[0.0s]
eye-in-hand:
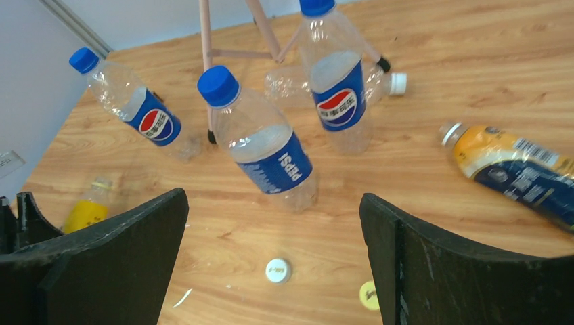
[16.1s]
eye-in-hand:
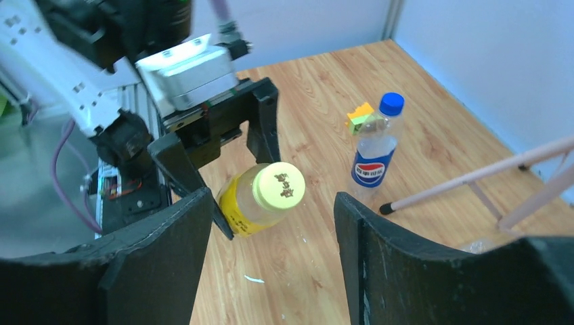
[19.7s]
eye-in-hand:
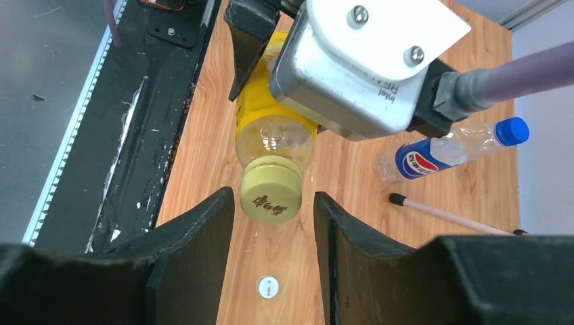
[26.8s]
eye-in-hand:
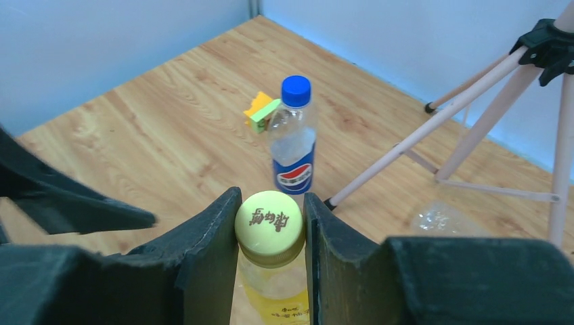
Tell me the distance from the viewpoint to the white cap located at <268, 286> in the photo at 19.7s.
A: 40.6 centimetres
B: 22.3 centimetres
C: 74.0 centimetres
A
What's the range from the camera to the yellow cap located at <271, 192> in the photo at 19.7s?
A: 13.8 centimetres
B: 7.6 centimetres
A
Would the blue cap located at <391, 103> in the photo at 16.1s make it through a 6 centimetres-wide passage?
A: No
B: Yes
B
